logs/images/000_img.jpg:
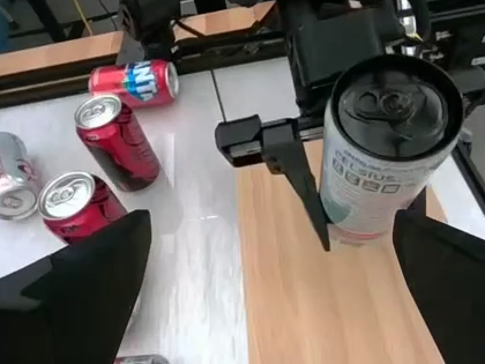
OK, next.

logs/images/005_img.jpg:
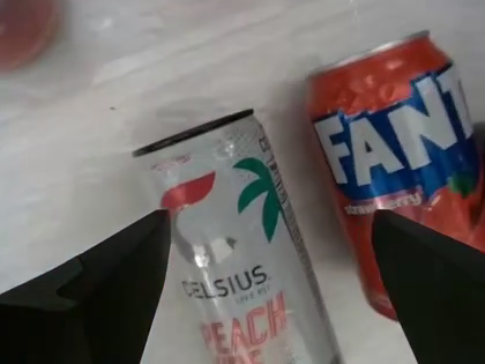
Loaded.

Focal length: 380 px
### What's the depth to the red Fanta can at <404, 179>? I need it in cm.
14.3

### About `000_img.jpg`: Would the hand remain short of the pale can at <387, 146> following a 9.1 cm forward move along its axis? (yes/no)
No.

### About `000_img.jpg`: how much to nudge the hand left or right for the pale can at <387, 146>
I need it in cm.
right 5.3

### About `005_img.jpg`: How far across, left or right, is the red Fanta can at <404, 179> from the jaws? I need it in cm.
right 5.5

